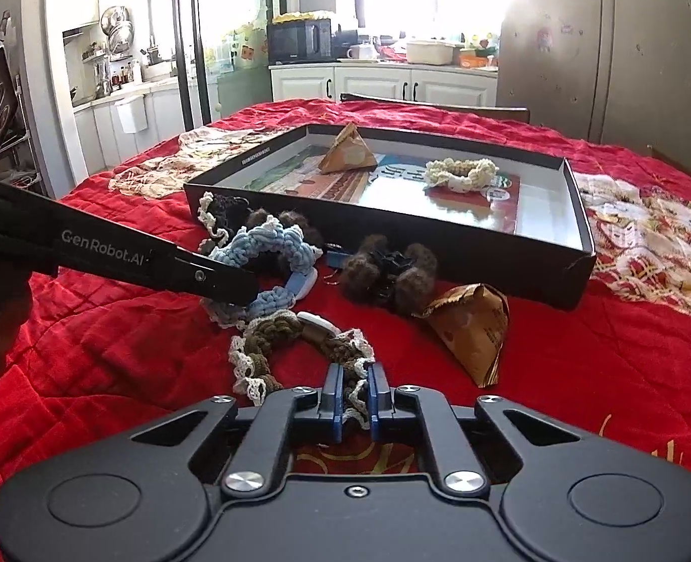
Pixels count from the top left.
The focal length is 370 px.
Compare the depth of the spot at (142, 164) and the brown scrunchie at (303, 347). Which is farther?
spot at (142, 164)
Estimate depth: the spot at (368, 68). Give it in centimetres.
175.7
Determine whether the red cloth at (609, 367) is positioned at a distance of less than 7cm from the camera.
nope
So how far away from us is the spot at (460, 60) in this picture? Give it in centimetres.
167.3
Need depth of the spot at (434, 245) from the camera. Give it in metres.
0.226
